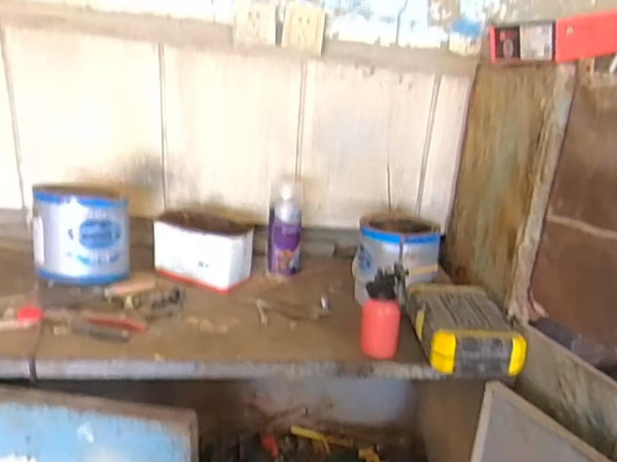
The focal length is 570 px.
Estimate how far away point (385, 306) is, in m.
0.881
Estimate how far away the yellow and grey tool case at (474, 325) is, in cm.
97.6
